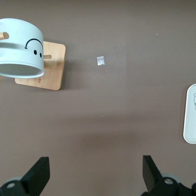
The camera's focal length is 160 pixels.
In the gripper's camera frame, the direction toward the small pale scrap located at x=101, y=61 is up.
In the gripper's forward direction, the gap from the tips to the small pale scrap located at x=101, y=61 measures 41 centimeters.
